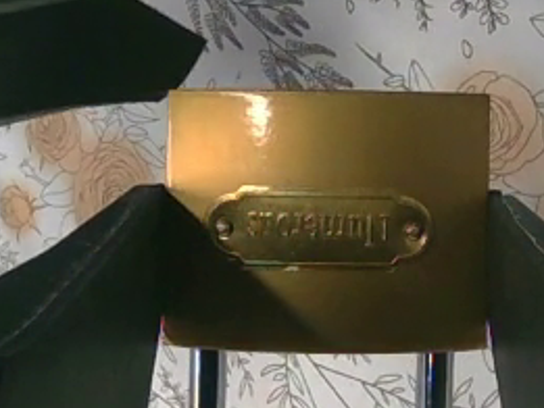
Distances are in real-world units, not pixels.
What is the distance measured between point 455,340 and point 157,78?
8.7 centimetres

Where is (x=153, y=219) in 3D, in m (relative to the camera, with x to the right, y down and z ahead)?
(-0.019, 0.002, 0.134)

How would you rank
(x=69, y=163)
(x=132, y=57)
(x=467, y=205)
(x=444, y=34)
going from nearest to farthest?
(x=467, y=205), (x=132, y=57), (x=444, y=34), (x=69, y=163)

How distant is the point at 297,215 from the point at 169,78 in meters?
0.06

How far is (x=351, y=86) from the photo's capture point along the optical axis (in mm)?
224

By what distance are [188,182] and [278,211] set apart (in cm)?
1.6

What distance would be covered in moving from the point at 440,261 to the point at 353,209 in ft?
0.06

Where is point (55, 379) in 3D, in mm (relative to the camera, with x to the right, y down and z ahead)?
(-22, 18, 87)

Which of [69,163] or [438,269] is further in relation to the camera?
[69,163]

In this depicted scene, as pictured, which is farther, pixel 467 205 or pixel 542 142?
pixel 542 142

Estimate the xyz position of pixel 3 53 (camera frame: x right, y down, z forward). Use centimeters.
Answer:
(-6.0, -3.4, 18.4)

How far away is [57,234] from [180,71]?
147 mm

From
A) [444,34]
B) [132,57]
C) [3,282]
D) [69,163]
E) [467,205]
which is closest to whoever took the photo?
[3,282]

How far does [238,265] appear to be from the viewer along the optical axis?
14.1 cm

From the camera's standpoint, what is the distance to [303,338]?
14.1cm

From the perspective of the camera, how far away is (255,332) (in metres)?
0.14

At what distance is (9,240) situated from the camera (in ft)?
1.08

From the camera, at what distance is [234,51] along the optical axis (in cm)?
24.8

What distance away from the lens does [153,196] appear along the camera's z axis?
0.457 ft

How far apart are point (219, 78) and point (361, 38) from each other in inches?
2.06

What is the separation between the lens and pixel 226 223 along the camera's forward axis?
14.1 centimetres

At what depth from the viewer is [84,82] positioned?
7.20 inches

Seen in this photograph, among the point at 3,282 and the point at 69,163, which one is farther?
the point at 69,163
